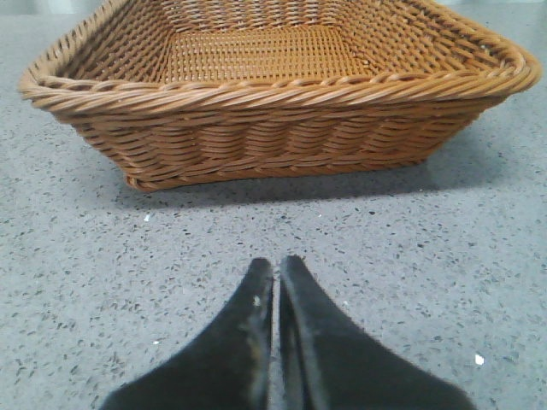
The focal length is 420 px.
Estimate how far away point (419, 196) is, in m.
0.226
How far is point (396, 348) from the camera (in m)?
0.152
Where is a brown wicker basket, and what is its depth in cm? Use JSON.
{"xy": [273, 128], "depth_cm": 20.1}
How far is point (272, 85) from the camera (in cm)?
18.5
